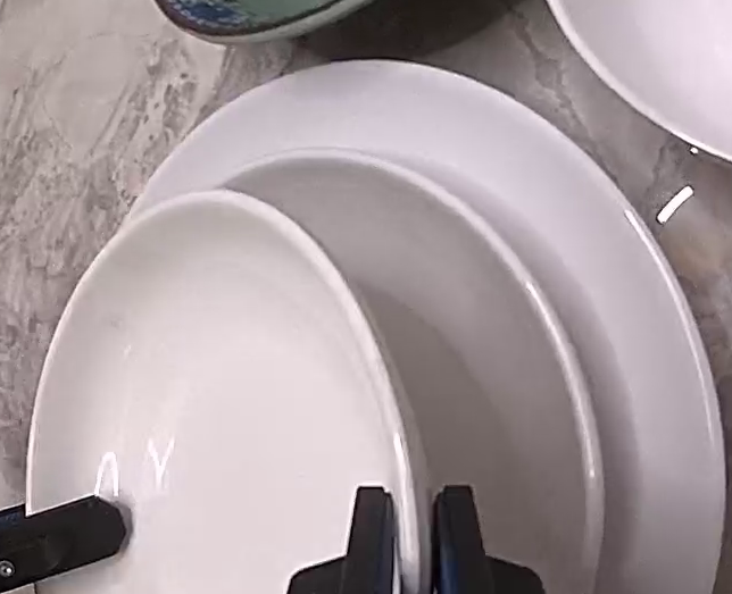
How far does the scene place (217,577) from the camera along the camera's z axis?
174mm

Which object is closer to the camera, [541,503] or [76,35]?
[541,503]

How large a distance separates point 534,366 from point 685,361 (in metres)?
0.04

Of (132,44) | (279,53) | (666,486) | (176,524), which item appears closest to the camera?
(666,486)

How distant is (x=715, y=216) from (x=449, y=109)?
6.8cm

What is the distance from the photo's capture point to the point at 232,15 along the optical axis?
185mm

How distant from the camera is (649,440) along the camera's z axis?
13.2 centimetres

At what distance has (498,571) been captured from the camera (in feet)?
0.31

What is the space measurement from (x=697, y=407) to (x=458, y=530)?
2.25 inches

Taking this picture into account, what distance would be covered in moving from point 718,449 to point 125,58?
0.951 feet

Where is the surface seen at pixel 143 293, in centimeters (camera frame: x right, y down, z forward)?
(-5.8, -0.1, 17.3)

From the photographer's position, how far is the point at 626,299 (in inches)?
5.32

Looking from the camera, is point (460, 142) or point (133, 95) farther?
point (133, 95)

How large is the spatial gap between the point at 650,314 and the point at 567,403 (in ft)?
0.09

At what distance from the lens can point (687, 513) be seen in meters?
0.12

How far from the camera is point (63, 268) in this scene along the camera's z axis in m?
0.32

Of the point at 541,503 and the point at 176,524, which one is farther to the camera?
the point at 176,524

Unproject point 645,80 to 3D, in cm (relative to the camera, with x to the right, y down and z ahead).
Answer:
(5.6, -4.5, 12.8)

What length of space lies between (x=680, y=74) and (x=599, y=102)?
23 mm

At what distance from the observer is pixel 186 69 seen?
0.876 feet

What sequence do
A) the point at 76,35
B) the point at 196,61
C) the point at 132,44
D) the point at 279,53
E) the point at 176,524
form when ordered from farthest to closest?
the point at 76,35
the point at 132,44
the point at 196,61
the point at 279,53
the point at 176,524

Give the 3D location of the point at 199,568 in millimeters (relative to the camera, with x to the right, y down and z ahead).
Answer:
(-47, 74, 177)

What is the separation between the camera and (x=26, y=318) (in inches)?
13.30
